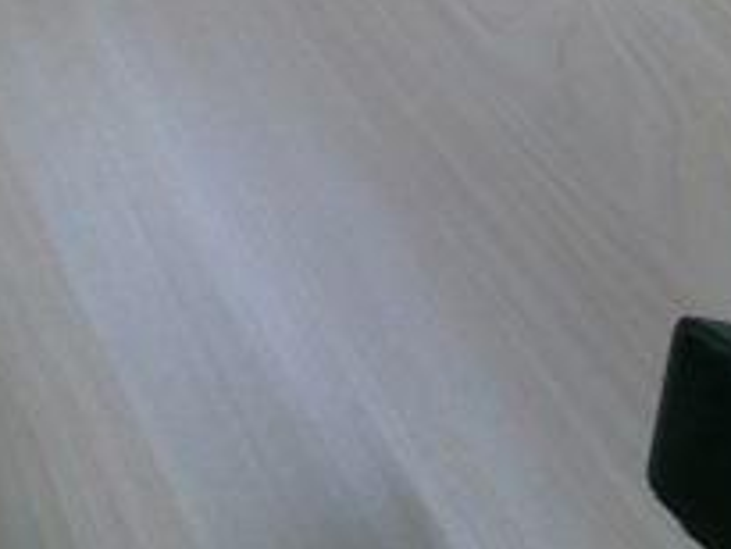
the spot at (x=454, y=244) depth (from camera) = 7.2 inches
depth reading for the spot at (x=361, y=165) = 7.4 inches
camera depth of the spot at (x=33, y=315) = 6.2 inches
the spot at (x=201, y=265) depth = 6.7 inches
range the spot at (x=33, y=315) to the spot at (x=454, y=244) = 3.8 inches
